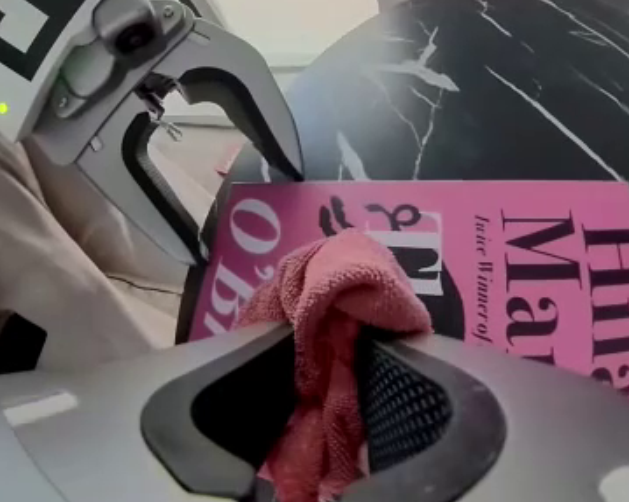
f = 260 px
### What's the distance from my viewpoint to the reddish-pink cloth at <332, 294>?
It's 9.2cm away.

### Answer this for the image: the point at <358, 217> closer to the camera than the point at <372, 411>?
Nope

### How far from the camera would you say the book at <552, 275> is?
Roughly 9.5cm from the viewpoint.

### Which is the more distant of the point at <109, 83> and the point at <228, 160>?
The point at <228, 160> lies farther out.

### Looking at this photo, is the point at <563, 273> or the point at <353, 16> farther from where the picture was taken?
That's the point at <353, 16>.

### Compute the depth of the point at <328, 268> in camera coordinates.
Around 9.6cm.

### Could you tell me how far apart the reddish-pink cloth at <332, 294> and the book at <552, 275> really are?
Approximately 9.9cm.

